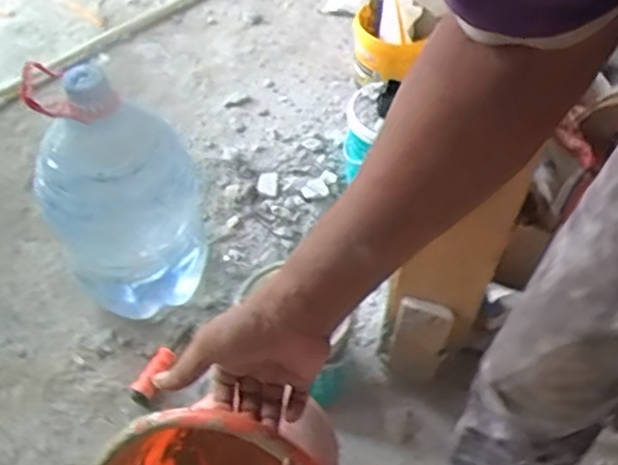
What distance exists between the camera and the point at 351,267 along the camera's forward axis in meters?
0.447

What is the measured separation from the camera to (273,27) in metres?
1.662

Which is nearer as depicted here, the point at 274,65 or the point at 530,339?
the point at 530,339

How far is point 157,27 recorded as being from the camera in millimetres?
1662

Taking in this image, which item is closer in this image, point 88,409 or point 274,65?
point 88,409

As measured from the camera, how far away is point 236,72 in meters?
1.582

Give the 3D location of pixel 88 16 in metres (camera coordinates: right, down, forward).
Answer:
(-0.534, -0.524, 1.620)

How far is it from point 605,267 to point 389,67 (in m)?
0.982

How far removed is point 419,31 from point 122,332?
2.809 feet

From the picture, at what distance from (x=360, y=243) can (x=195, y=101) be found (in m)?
1.143

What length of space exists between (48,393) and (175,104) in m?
0.736

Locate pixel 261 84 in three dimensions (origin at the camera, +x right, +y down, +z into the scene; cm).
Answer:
(-11.2, -34.7, 155.9)

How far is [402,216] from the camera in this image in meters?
0.428

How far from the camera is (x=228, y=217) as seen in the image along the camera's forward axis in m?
1.293

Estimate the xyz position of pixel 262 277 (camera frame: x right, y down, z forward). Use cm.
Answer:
(-7.1, 6.7, 99.8)

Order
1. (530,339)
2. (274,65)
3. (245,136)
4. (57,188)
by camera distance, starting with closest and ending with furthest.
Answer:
(530,339) → (57,188) → (245,136) → (274,65)

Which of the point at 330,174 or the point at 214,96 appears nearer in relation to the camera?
the point at 330,174

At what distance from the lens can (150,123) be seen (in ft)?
3.487

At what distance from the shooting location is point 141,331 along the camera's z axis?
3.720 feet

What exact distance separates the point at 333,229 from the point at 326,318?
0.066 meters

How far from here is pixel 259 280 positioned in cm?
99.5

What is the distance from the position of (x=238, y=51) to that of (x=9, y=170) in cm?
59.6

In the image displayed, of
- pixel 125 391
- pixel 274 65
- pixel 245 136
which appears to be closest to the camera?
pixel 125 391
